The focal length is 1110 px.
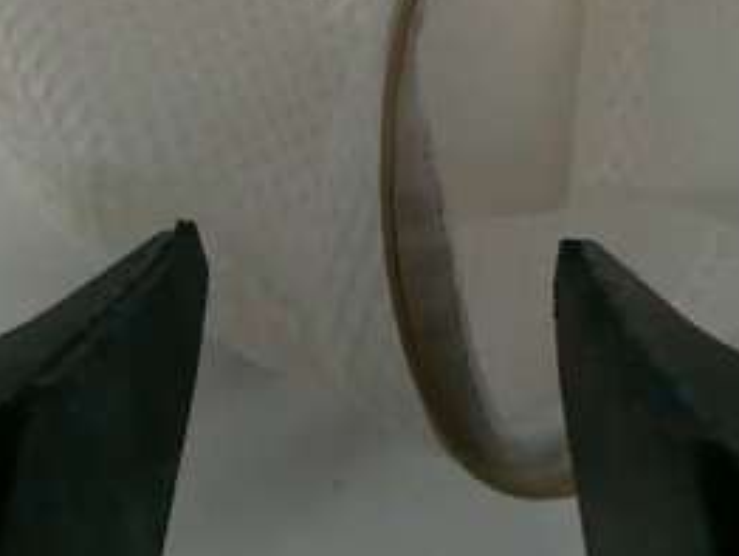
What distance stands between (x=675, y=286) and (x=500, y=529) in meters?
0.071

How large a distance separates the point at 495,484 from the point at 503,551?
0.285 feet

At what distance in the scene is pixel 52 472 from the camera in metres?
0.097

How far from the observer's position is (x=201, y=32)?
20.4cm

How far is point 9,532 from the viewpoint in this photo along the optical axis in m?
0.088

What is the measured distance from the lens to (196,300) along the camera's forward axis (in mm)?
153

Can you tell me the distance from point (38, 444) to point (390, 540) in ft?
0.508

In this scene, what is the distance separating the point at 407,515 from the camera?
0.789 feet

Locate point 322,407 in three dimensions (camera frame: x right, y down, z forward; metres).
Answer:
(-0.009, 0.026, 0.232)

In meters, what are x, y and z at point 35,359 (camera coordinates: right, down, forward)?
(-0.030, 0.007, 0.102)

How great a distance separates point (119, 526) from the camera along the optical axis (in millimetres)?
119

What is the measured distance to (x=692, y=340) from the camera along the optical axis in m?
0.105

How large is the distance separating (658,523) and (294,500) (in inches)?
5.82

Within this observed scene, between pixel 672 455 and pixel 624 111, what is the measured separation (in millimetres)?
134

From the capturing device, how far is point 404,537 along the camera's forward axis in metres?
0.241

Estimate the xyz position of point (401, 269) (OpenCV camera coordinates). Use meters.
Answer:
(0.005, -0.001, 0.154)

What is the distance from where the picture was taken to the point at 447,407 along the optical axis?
159 mm

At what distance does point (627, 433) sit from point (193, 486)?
0.137 m
